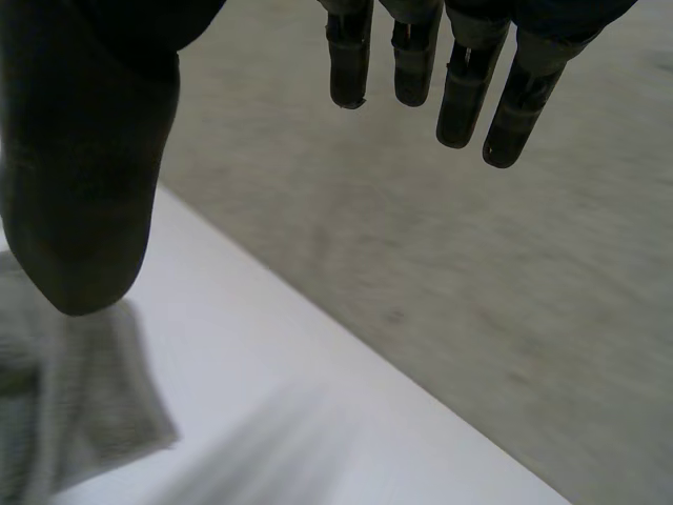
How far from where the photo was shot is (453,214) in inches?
25.20

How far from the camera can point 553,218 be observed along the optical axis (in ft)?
1.937

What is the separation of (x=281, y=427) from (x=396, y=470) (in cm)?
14.8

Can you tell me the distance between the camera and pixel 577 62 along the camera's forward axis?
56.2 cm

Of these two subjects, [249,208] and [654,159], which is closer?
[654,159]

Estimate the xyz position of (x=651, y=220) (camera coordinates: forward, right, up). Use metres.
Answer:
(0.549, 0.426, 0.038)

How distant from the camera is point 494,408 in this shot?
25.32 inches

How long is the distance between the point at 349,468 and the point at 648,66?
0.628 metres

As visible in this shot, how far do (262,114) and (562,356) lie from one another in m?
0.626

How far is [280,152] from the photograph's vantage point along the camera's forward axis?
73.6 centimetres

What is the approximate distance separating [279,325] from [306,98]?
15.15 inches

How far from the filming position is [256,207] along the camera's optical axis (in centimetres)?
76.3

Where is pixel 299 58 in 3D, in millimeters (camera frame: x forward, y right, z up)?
(708, -58, 327)

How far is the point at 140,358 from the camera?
0.462 meters

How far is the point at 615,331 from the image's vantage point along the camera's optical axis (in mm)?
575

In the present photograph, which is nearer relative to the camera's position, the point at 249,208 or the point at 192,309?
the point at 192,309

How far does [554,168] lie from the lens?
58.5cm

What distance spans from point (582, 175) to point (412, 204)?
239mm

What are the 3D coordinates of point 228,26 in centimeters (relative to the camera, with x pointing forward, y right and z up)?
(75.4, -19.1, 40.7)

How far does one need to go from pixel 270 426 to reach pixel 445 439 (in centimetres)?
26.3
